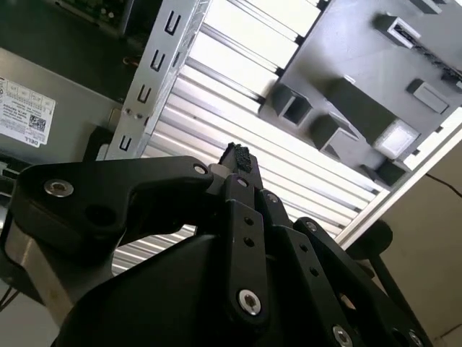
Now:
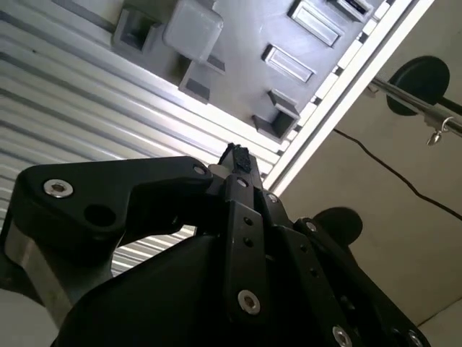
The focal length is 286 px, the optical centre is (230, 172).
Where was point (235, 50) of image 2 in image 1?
hidden
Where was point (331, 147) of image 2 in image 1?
hidden
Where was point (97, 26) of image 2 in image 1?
[248, 98]
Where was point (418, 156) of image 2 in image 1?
[452, 170]
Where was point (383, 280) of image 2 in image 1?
[412, 289]
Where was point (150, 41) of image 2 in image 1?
[304, 116]
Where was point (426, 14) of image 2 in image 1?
out of view
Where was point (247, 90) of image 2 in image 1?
[361, 146]
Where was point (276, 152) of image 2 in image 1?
[371, 191]
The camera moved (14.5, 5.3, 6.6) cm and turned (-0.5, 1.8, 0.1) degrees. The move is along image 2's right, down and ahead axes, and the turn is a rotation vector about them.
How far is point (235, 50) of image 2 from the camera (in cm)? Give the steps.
Same point in image 1: hidden, so can't triangulate
Depth by eye ~ 29.5 cm
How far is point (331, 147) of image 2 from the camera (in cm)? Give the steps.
Same point in image 1: hidden, so can't triangulate
Depth by eye ~ 127.3 cm
